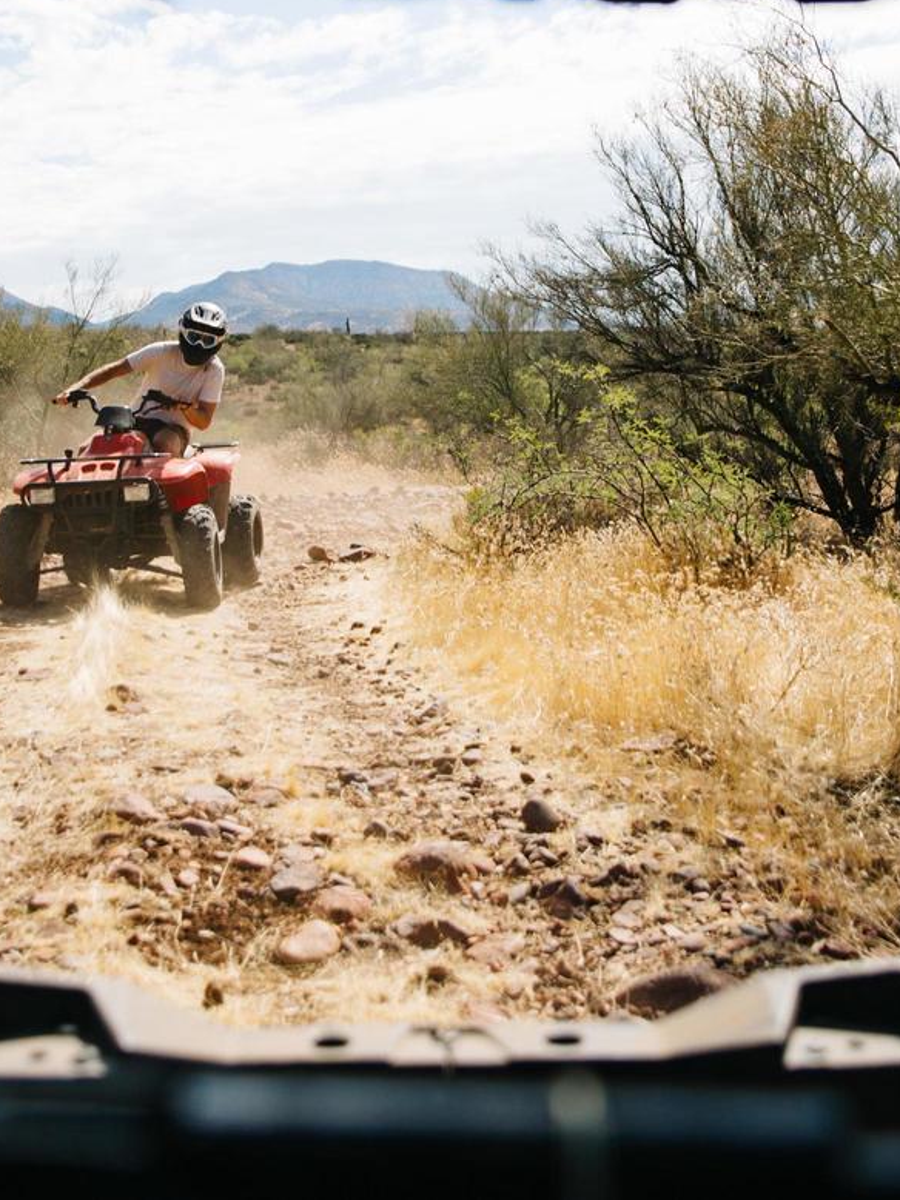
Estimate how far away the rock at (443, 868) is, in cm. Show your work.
Opposite edges: (405, 850), (486, 875)
Physical size ≈ 28.8 cm
Apparent size = sqrt((486 - 405)^2 + (875 - 850)^2) = 85 px
Focal length ≈ 1150 px
Distance from the camera = focal length * physical size / apparent size = 1150 * 28.8 / 85 = 389.6 cm
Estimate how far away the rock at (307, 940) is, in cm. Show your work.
Opposite edges: (279, 964), (336, 925)
Physical size ≈ 20.0 cm
Apparent size = sqrt((336 - 279)^2 + (964 - 925)^2) = 69 px
Distance from the camera = focal length * physical size / apparent size = 1150 * 20.0 / 69 = 333.3 cm
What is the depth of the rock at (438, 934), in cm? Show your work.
Opposite edges: (389, 927), (475, 935)
Physical size ≈ 26.0 cm
Apparent size = sqrt((475 - 389)^2 + (935 - 927)^2) = 86 px
Distance from the camera = focal length * physical size / apparent size = 1150 * 26.0 / 86 = 347.7 cm
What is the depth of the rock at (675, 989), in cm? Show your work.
Opposite edges: (622, 1006), (723, 973)
Physical size ≈ 28.4 cm
Apparent size = sqrt((723 - 622)^2 + (1006 - 973)^2) = 106 px
Distance from the camera = focal length * physical size / apparent size = 1150 * 28.4 / 106 = 308.1 cm
